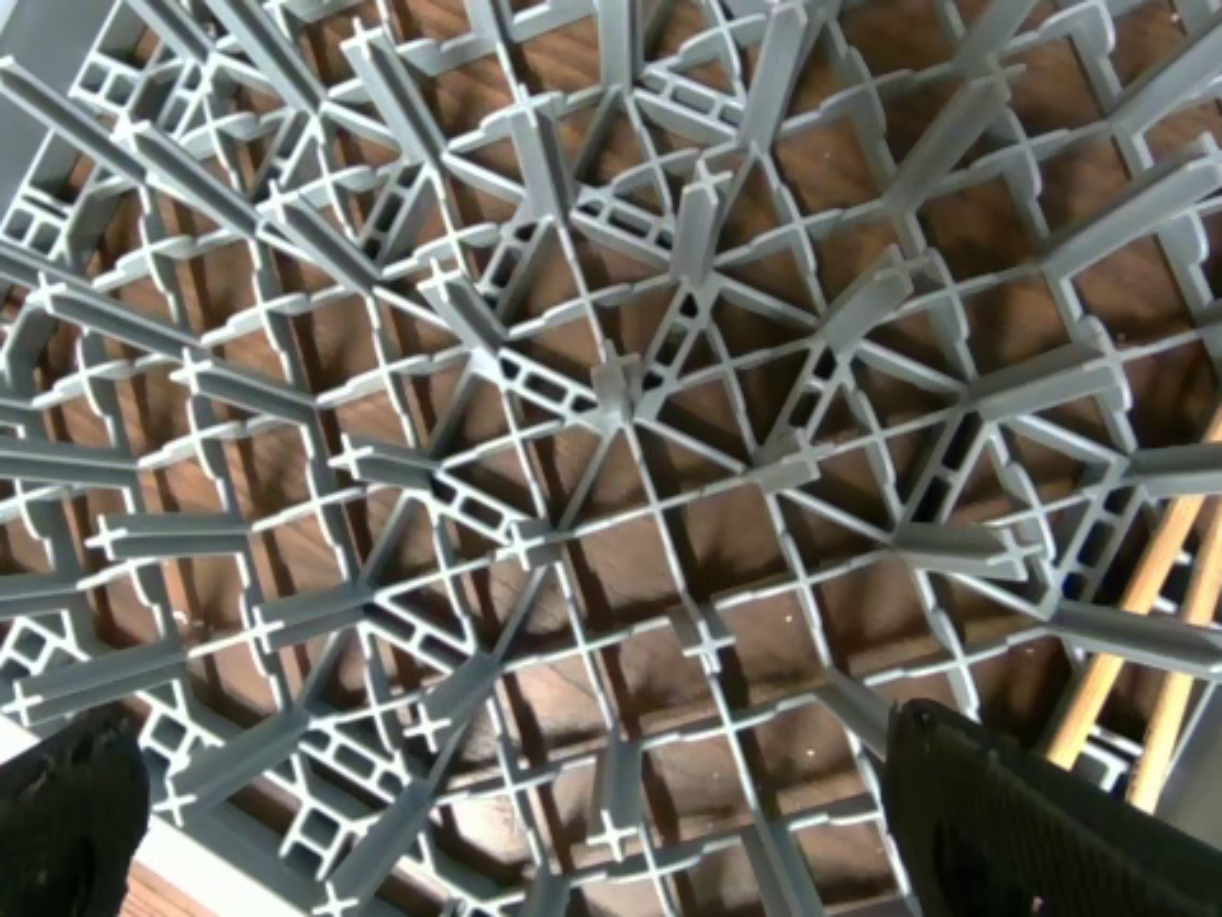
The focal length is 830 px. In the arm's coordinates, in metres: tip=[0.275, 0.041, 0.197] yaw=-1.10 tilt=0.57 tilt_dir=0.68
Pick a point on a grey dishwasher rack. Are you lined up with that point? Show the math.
Grey dishwasher rack: at (574, 383)
Spot straight below the gripper: (576, 610)
Offset right in the picture ≈ -0.001 m
Offset up in the picture ≈ 0.082 m
Picture right, in the arm's axes = (cos(yaw), sin(yaw)) = (cos(-1.10), sin(-1.10)) = (0.454, -0.891)
Picture up, in the arm's axes = (-sin(yaw), cos(yaw)) = (0.891, 0.454)
Move = offset right · picture right + offset up · picture up = -0.001 · (0.454, -0.891) + 0.082 · (0.891, 0.454) = (0.073, 0.038) m
Goal = tip + move = (0.275, 0.041) + (0.073, 0.038) = (0.348, 0.079) m
Length of the move = √(0.073² + 0.038²) = 0.082 m
Lined up (within 0.02 m)? 0.082 ≥ 0.02, so no
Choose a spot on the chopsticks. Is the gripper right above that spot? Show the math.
Chopsticks: at (1167, 541)
Spot straight below the gripper: (576, 610)
Offset right in the picture ≈ 0.181 m
Offset up in the picture ≈ 0.026 m
Picture right, in the arm's axes = (cos(yaw), sin(yaw)) = (cos(-1.10), sin(-1.10)) = (0.454, -0.891)
Picture up, in the arm's axes = (-sin(yaw), cos(yaw)) = (0.891, 0.454)
Move = offset right · picture right + offset up · picture up = 0.181 · (0.454, -0.891) + 0.026 · (0.891, 0.454) = (0.105, -0.149) m
Goal = tip + move = (0.275, 0.041) + (0.105, -0.149) = (0.380, -0.108) m
Length of the move = √(0.105² + (-0.149)²) = 0.182 m
Lined up (within 0.02 m)? 0.182 ≥ 0.02, so no
